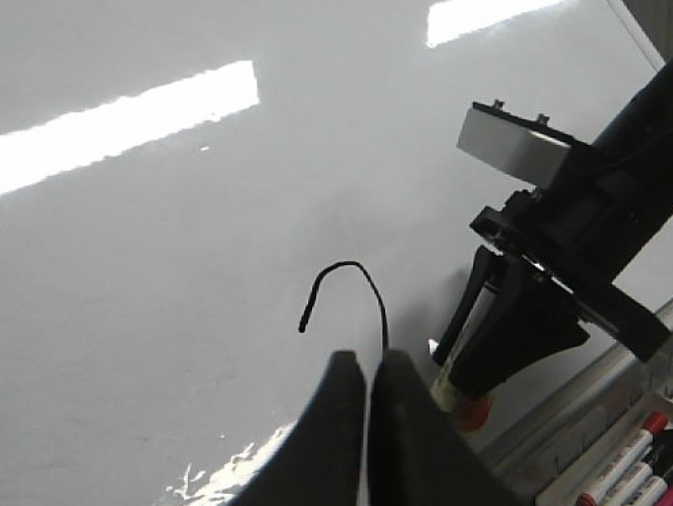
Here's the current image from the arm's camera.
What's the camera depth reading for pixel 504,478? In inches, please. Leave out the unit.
16.3

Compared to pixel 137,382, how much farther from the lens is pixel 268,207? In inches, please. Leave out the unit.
2.6

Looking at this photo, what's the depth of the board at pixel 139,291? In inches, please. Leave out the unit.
14.2

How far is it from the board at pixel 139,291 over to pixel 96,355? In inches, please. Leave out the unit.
1.5

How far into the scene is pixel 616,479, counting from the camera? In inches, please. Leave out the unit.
23.1

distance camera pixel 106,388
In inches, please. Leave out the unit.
13.3

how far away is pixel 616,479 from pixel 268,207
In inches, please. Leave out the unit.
15.8

